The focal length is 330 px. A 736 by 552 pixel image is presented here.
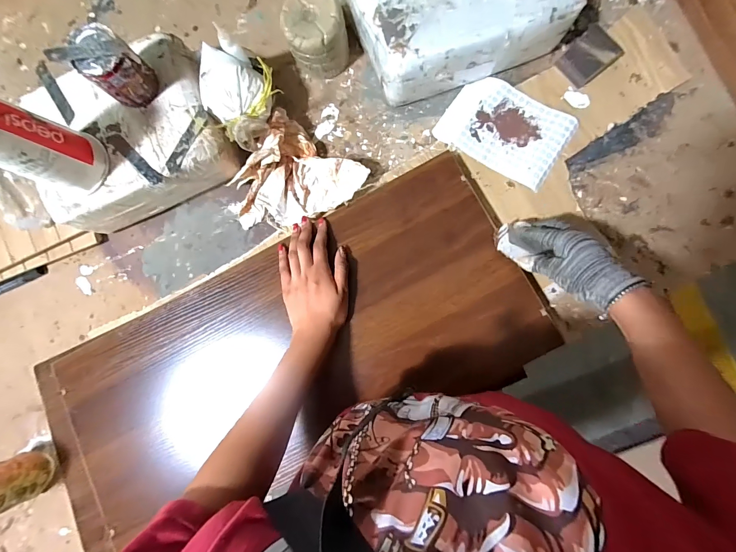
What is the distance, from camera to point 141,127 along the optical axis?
1.538 feet

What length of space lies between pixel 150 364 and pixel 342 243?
1.170ft

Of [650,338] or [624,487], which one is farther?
[650,338]

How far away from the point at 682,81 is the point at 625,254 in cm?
28.4

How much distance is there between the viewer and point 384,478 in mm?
225

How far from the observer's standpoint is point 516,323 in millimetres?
461

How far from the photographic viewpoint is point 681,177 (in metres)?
0.50

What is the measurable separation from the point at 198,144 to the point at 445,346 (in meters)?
0.45

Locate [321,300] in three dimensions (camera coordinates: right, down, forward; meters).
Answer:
(-0.064, 0.033, 0.461)

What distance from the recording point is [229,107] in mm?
473

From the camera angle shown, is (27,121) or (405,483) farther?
(27,121)

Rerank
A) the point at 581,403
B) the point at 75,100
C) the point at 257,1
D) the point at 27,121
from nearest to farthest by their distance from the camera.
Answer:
the point at 27,121 → the point at 75,100 → the point at 257,1 → the point at 581,403

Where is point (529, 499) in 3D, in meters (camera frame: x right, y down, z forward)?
(0.091, 0.126, 0.189)

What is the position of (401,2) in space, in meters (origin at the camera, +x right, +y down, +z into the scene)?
(0.045, -0.367, 0.449)

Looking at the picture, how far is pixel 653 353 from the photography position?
12.56 inches

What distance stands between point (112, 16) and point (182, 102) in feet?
0.96

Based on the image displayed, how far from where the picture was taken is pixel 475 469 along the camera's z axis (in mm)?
204

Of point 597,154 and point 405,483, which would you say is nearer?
point 405,483

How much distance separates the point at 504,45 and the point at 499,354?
0.42 m

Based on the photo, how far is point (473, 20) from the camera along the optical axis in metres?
0.44

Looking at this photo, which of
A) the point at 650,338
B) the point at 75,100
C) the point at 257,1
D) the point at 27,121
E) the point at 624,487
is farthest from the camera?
the point at 257,1

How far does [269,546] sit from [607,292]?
36.9 centimetres

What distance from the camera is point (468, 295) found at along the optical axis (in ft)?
1.56
